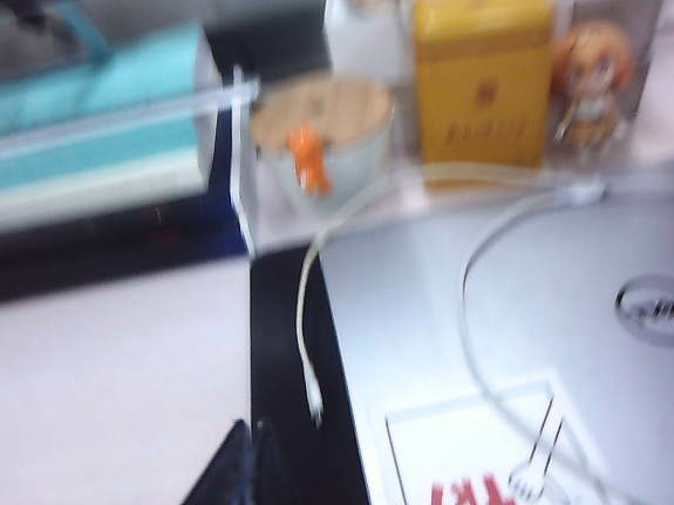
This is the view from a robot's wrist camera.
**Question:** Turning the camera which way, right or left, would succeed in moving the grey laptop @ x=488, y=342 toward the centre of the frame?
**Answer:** right

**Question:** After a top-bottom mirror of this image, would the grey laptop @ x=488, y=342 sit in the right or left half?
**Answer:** right

